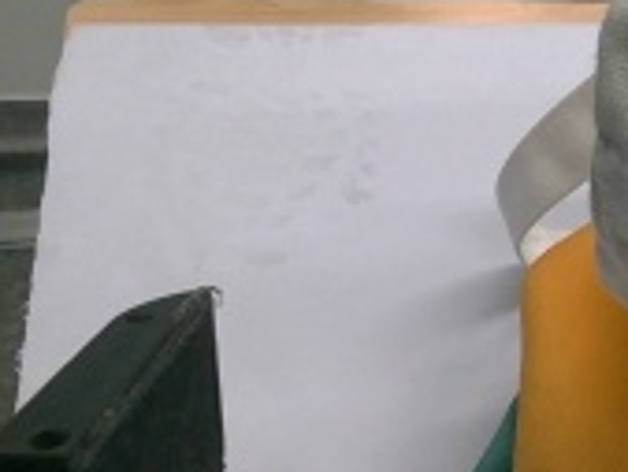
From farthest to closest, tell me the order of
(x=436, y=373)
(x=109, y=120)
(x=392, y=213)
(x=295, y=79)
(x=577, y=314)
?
(x=295, y=79)
(x=109, y=120)
(x=392, y=213)
(x=436, y=373)
(x=577, y=314)

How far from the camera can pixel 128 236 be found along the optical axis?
308mm

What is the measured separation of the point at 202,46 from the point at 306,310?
0.22 m

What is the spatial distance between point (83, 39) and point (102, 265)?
0.20 meters

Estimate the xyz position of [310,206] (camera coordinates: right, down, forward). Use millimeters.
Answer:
(0, -12, 329)

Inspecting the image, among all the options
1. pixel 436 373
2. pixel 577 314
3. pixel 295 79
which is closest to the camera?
pixel 577 314

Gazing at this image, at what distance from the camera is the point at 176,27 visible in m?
0.47

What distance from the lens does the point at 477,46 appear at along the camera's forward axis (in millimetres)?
469

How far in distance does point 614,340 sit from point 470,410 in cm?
8.0

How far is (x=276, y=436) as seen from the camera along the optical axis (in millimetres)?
232

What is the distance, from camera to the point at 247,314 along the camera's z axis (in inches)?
10.85

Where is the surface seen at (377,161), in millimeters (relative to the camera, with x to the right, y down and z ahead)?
(29, -32, 358)

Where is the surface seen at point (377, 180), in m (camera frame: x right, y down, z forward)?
(0.028, -0.024, 0.347)

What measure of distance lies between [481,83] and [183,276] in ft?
0.71

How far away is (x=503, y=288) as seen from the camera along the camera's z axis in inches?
11.42

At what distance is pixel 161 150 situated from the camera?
1.175ft

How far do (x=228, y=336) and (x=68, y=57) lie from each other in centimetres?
22.4

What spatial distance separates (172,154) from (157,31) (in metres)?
0.13

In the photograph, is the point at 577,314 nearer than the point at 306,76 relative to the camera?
Yes

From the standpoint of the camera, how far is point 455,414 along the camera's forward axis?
9.43 inches

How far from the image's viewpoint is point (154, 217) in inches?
12.56

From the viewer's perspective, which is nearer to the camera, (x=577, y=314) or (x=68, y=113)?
(x=577, y=314)

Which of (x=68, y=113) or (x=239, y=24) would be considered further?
(x=239, y=24)
